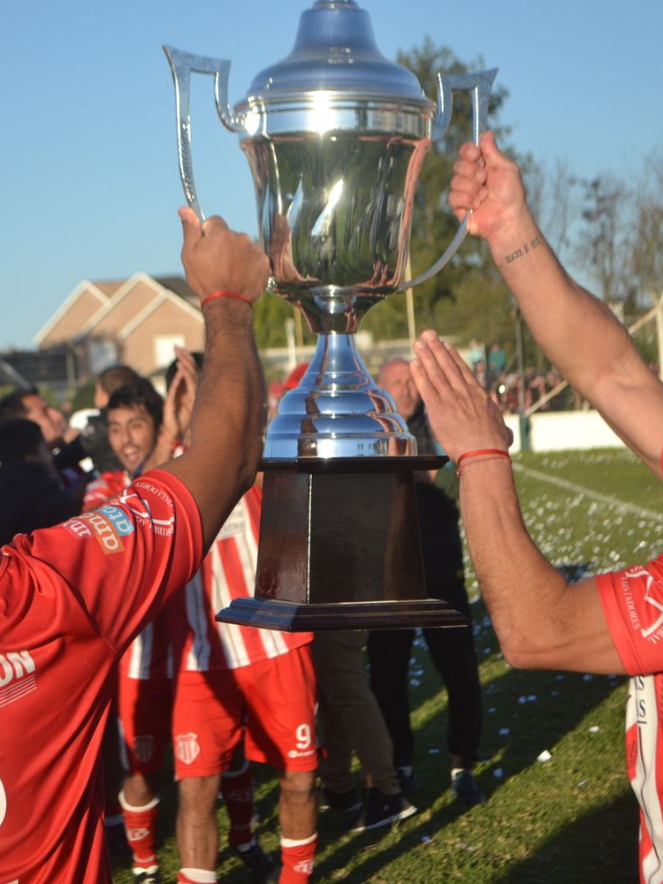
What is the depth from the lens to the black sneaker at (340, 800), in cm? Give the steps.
Opposite edges: (323, 801), (363, 799)
Actual span across the view ≈ 21.4 cm
Span in pixels = √((363 - 323)² + (801 - 799)²) = 40 px
Focal length ≈ 1270 px
Distance = focal length × actual span / span in pixels = 1270 × 21.4 / 40 = 679.5 cm
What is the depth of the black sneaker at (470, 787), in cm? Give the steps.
Opposite edges: (467, 768), (467, 807)
Actual span across the view ≈ 20.3 cm
Span in pixels = 807 - 768 = 39 px
Distance = focal length × actual span / span in pixels = 1270 × 20.3 / 39 = 661.1 cm
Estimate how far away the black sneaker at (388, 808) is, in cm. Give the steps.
Opposite edges: (354, 825), (416, 809)
Actual span across the view ≈ 32.2 cm
Span in pixels = √((416 - 354)² + (825 - 809)²) = 64 px
Distance = focal length × actual span / span in pixels = 1270 × 32.2 / 64 = 639.0 cm
